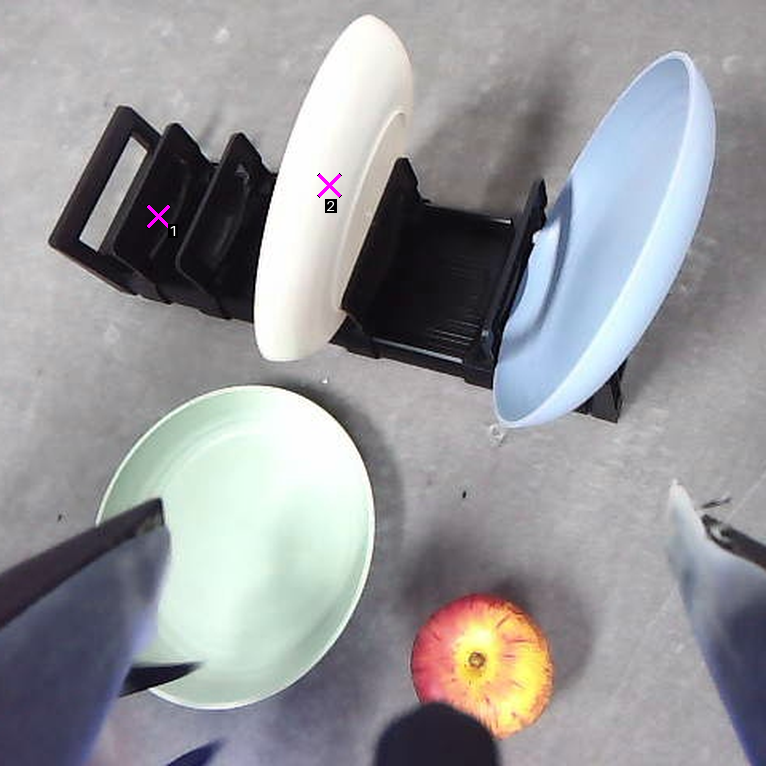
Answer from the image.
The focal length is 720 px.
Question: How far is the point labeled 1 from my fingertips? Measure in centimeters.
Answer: 44

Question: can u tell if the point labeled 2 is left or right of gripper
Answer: left

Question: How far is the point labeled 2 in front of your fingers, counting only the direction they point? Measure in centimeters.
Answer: 23

